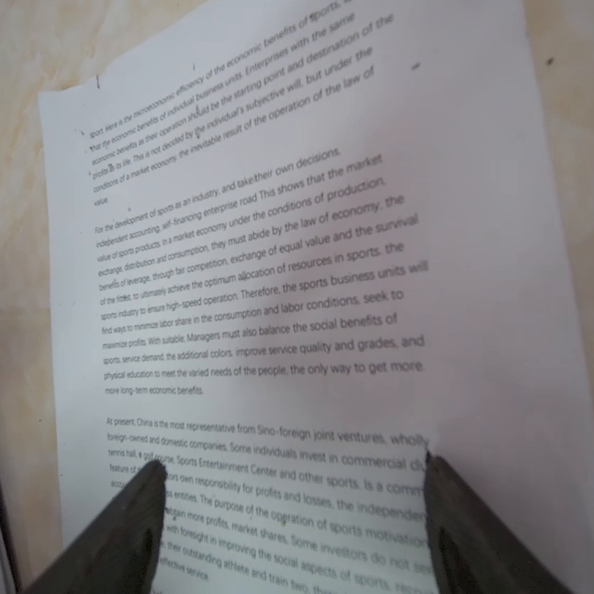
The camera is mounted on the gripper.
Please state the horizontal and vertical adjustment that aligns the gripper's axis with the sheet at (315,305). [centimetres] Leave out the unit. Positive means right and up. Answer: 0.9, 2.8
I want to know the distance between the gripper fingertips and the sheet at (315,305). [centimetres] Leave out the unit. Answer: 4.8
